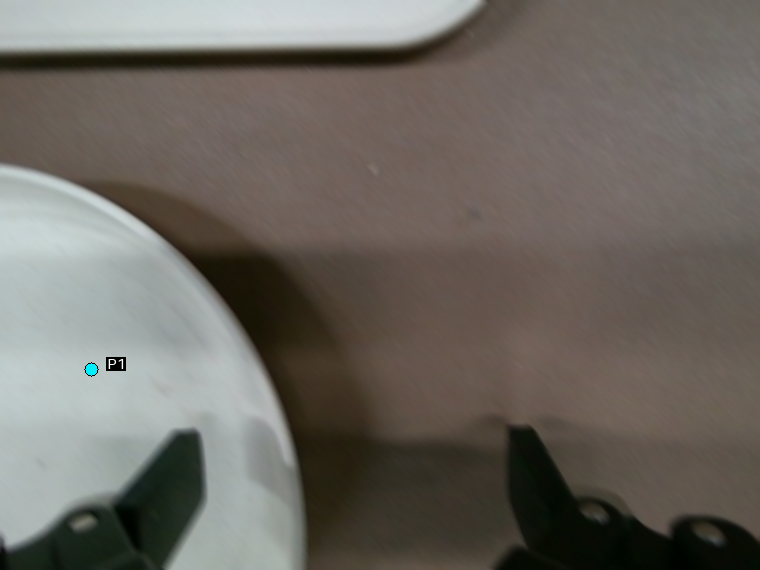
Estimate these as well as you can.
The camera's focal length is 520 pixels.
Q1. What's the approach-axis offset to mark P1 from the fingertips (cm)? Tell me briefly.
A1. The approach-axis offset between the TCP and mark P1 is 0.8 centimetres.

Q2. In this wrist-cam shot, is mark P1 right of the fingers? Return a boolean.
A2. False

